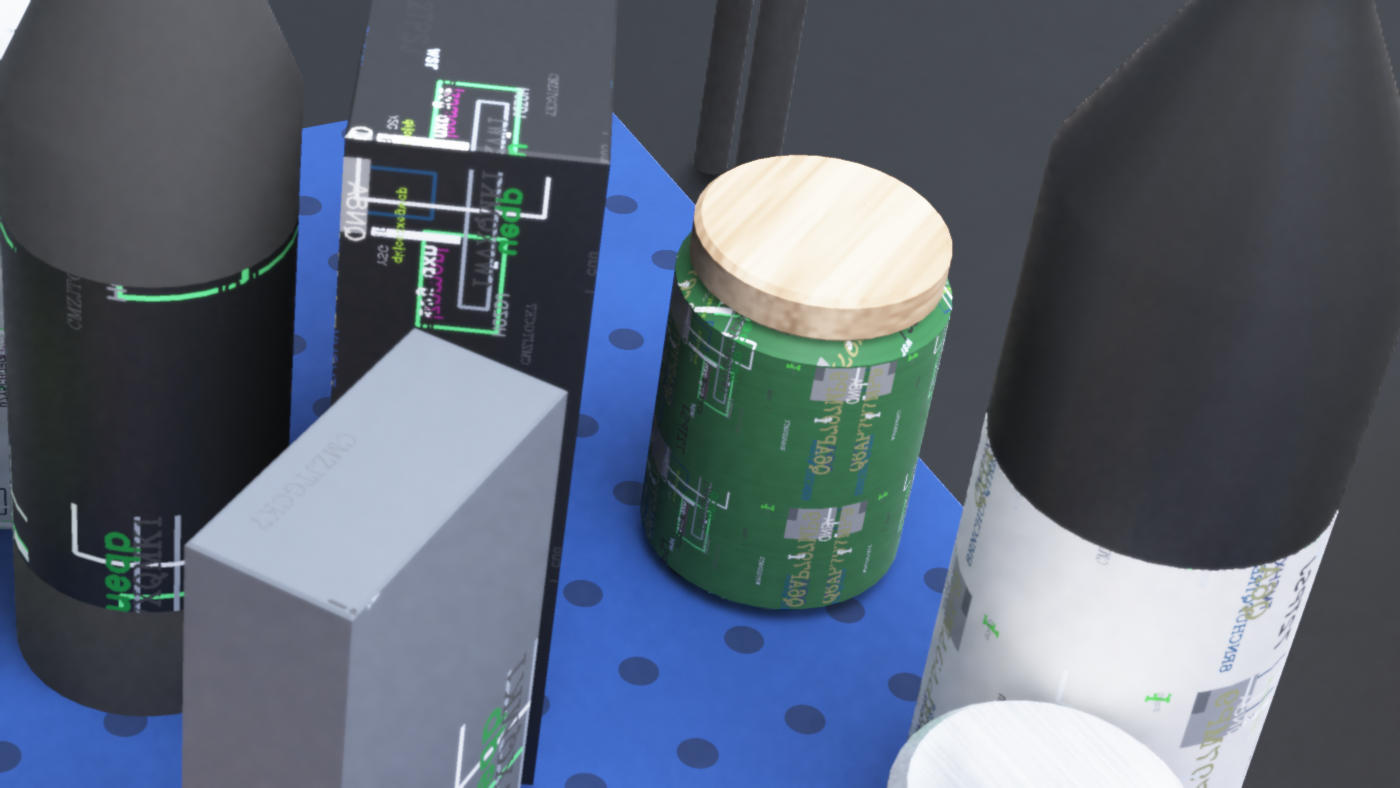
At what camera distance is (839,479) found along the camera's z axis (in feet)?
2.65

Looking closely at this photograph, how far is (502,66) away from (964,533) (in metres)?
0.16

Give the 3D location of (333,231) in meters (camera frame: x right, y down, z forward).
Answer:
(-0.129, -0.057, 0.970)

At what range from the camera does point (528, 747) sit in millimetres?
764

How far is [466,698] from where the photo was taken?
2.089ft

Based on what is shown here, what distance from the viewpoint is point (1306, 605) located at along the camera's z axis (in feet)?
6.09

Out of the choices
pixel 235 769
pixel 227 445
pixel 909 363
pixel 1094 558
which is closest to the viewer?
pixel 235 769

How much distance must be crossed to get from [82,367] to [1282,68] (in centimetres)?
31.0

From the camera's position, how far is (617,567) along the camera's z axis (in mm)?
850

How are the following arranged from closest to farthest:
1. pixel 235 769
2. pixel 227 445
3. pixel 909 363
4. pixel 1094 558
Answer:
pixel 235 769 → pixel 1094 558 → pixel 227 445 → pixel 909 363

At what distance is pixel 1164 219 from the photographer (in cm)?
59.6

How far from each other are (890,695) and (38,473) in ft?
0.84

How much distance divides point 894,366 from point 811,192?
0.200ft

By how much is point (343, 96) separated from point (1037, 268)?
1621 millimetres

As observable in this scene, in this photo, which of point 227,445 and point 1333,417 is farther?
point 227,445

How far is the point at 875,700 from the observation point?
2.684 feet

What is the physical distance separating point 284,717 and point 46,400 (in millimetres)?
171

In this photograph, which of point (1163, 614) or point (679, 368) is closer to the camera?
point (1163, 614)

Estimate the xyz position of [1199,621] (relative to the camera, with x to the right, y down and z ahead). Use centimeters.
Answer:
(11.8, 5.4, 65.2)

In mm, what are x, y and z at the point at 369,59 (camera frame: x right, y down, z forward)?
(-80, -81, 666)

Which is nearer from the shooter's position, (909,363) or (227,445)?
(227,445)

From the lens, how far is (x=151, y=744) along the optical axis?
768 mm

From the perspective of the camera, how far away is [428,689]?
0.61 m
